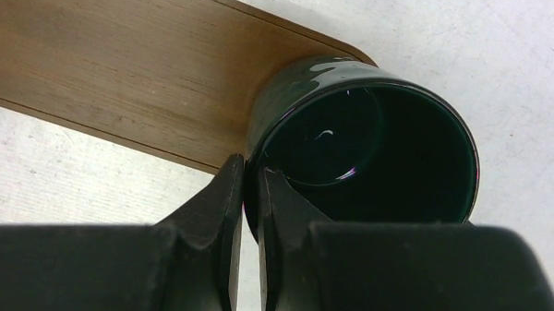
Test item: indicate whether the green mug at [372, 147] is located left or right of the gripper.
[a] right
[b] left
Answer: [a] right
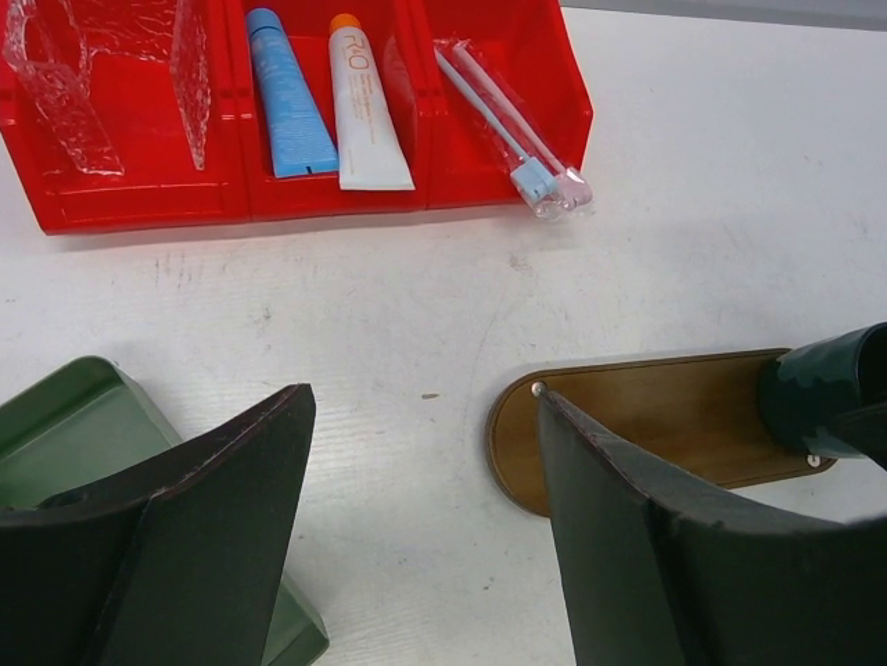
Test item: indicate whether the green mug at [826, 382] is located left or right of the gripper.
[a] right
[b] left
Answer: [a] right
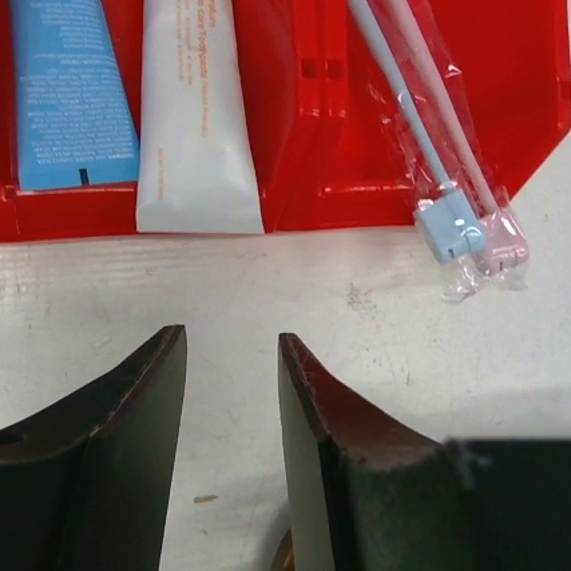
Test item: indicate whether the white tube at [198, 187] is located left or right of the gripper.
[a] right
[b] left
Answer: [b] left
